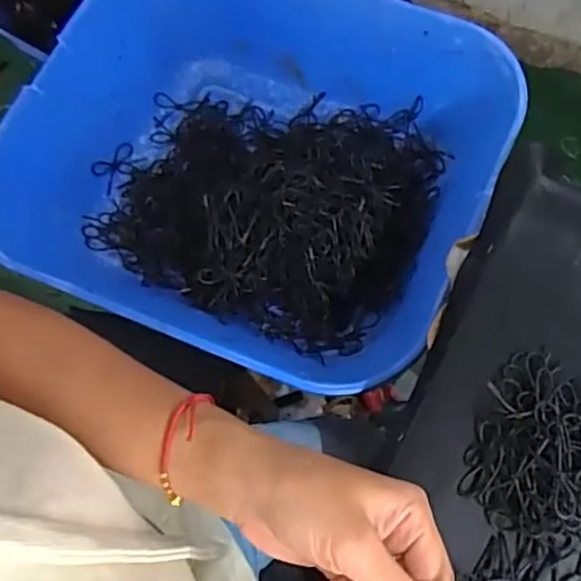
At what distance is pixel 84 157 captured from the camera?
3.277 ft

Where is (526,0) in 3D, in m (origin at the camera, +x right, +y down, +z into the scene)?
(0.521, -0.636, 1.482)

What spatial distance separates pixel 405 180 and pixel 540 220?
26.7cm

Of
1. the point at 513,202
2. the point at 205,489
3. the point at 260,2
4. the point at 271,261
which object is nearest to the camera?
the point at 205,489

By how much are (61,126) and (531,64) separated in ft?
3.596

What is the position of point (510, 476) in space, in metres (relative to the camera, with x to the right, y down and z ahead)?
(0.191, 0.161, 0.564)

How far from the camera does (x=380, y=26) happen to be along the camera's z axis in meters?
0.925

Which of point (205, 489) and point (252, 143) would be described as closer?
point (205, 489)

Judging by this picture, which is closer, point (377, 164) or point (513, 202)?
point (513, 202)

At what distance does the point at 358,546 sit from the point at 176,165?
32.37 inches

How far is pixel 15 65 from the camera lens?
5.892 feet

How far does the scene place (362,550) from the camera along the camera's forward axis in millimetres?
276

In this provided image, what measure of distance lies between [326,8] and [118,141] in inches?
14.04

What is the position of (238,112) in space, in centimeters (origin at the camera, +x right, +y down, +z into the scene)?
(-7.5, -27.1, 107.8)

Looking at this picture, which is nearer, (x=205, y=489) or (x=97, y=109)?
(x=205, y=489)

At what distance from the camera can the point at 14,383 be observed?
0.349 metres

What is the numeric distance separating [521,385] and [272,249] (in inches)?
15.52

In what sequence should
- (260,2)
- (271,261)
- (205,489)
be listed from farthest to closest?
(260,2)
(271,261)
(205,489)

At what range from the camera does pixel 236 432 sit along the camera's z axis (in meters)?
0.320

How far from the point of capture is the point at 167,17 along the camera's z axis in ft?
3.360

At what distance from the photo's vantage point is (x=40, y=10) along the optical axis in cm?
155.0

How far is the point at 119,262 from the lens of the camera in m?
0.999

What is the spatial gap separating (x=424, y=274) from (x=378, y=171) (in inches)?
6.36
